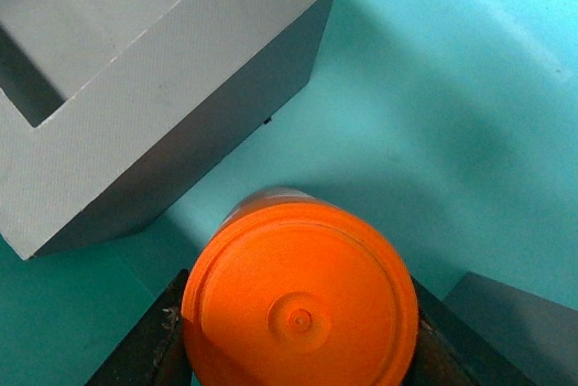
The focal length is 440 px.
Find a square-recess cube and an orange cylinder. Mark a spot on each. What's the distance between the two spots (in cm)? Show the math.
Square-recess cube: at (84, 61), depth: about 10.7 cm
Orange cylinder: at (300, 307), depth: about 8.4 cm
Offset in the image plane: about 7.4 cm
Depth offset = 10.7 - 8.4 = 2.3 cm
Straight-line distance = sqrt(offset in the image plane^2 + depth offset^2) = sqrt(7.4^2 + 2.3^2) = 7.7 cm
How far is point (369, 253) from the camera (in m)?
0.084
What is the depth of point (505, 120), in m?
0.165
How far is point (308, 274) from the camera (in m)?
0.084
